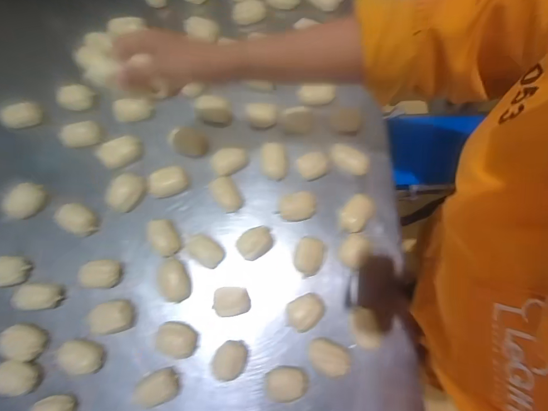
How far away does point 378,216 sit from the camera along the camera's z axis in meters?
0.556

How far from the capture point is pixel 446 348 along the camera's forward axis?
277 mm

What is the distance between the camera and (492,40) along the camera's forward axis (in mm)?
278

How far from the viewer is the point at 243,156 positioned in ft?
1.910

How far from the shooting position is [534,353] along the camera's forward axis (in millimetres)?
190

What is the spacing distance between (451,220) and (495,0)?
183 mm

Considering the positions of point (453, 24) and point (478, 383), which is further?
point (453, 24)

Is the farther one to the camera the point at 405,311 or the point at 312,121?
the point at 312,121

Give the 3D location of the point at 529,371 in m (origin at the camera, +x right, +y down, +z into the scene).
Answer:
(0.158, 0.102, 0.194)

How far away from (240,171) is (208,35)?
29.7cm

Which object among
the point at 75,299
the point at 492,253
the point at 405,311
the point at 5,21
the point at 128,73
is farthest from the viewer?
the point at 5,21

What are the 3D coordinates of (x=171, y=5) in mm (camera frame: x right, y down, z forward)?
(-204, -402, 683)

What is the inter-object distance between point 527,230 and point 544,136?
0.215 ft

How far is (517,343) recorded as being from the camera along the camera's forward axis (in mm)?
201

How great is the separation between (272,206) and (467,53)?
358 mm

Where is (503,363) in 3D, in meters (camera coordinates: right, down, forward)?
(0.153, 0.105, 0.211)

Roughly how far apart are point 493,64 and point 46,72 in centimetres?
85.7

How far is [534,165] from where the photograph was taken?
0.700 feet

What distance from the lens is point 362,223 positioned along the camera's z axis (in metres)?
0.551

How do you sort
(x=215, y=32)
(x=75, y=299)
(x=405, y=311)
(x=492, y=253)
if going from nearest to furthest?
1. (x=492, y=253)
2. (x=405, y=311)
3. (x=75, y=299)
4. (x=215, y=32)

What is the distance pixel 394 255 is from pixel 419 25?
0.346 meters

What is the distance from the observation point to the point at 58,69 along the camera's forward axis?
0.772m

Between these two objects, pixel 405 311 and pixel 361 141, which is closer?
pixel 405 311
